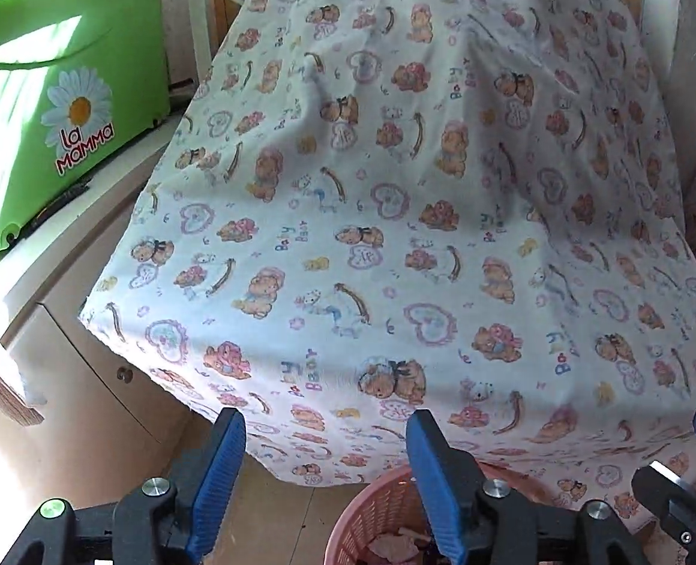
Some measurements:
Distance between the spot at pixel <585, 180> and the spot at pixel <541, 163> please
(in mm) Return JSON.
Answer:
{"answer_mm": 52}
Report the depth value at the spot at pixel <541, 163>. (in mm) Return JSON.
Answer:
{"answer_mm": 299}
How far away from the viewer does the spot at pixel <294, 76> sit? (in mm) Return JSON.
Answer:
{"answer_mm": 316}
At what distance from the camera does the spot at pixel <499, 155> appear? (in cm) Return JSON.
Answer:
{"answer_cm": 30}
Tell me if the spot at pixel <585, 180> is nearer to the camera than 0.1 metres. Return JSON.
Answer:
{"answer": false}
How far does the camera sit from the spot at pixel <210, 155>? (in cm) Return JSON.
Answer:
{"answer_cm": 31}
